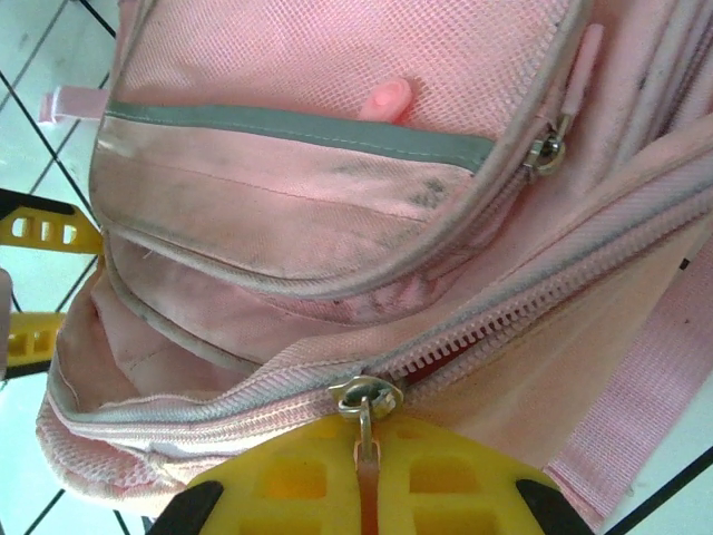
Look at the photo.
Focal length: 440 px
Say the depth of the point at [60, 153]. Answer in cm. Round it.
about 33 centimeters
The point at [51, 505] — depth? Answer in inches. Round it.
about 11 inches
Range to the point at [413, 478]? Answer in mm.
about 69 millimeters
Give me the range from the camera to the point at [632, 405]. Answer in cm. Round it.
about 16 centimeters
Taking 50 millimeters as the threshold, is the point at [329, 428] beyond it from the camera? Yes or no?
yes
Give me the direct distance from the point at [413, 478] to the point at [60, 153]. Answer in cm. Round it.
about 37 centimeters
